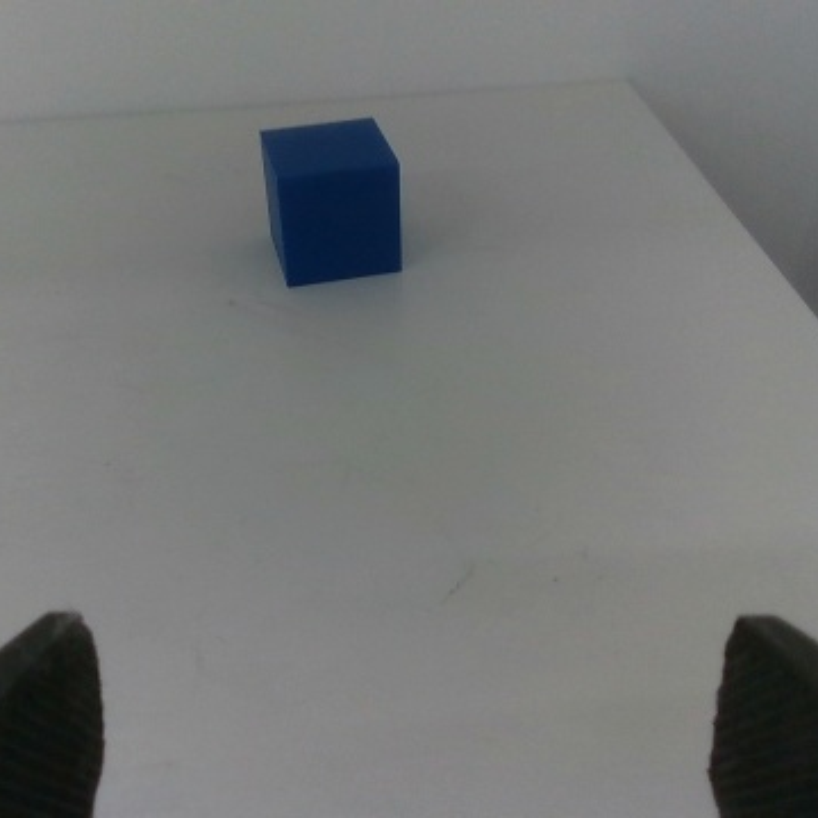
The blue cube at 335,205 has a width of 0.055 m.
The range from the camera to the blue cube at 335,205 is 0.428 m.
